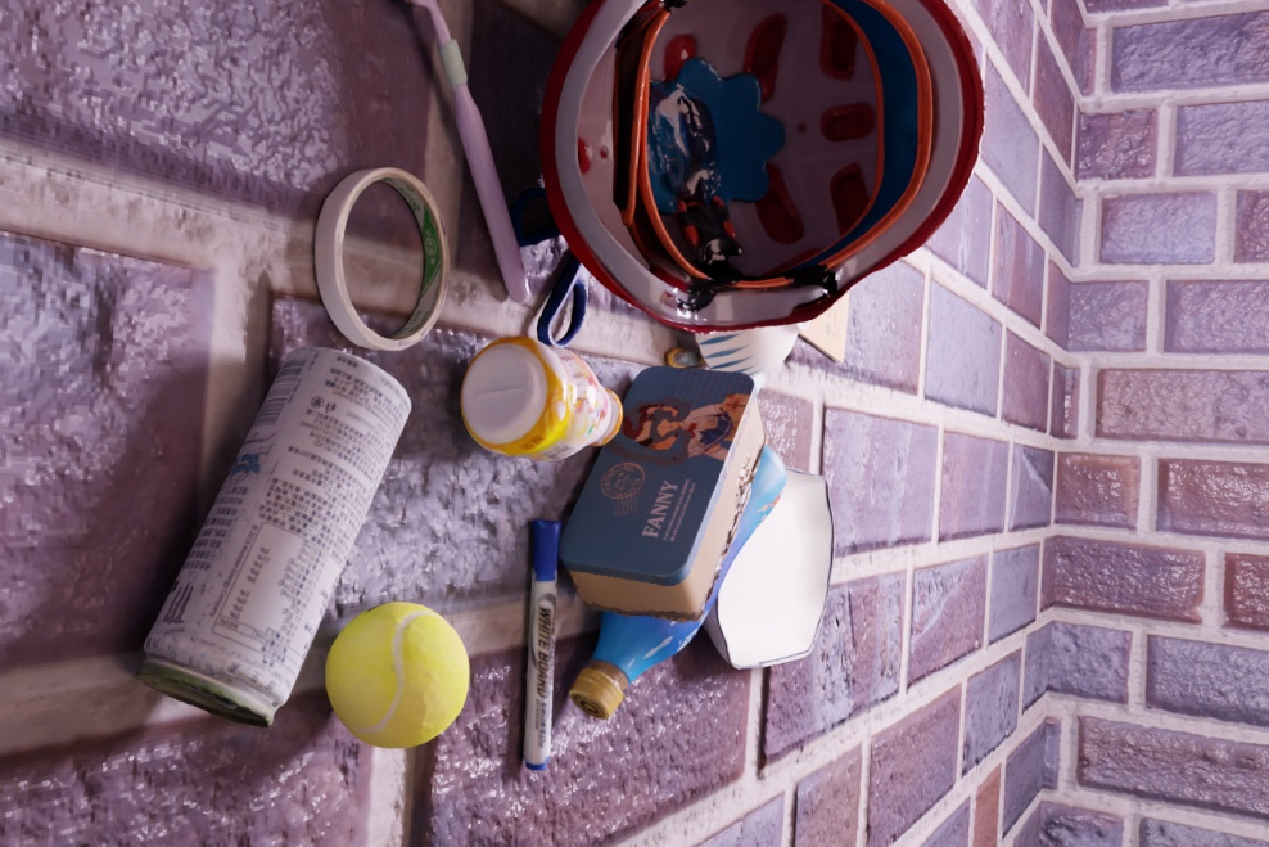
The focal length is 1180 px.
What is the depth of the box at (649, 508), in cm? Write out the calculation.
Edges: (710, 371), (617, 613)
Actual size ≈ 16.4 cm
Size in the image = sqrt((710 - 617)^2 + (613 - 371)^2) = 259 px
Depth = focal length * actual size / size in the image = 1180 * 16.4 / 259 = 74.7 cm
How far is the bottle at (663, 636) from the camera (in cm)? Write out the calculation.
Edges: (786, 476), (570, 700)
Actual size ≈ 20.5 cm
Size in the image = sqrt((786 - 570)^2 + (700 - 476)^2) = 311 px
Depth = focal length * actual size / size in the image = 1180 * 20.5 / 311 = 77.8 cm
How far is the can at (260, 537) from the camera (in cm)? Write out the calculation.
Edges: (366, 359), (196, 707)
Actual size ≈ 15.6 cm
Size in the image = sqrt((366 - 196)^2 + (707 - 359)^2) = 387 px
Depth = focal length * actual size / size in the image = 1180 * 15.6 / 387 = 47.6 cm
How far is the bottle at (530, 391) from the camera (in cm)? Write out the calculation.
Edges: (459, 402), (621, 402)
Actual size ≈ 8.8 cm
Size in the image = 621 - 459 = 162 px
Depth = focal length * actual size / size in the image = 1180 * 8.8 / 162 = 64.1 cm
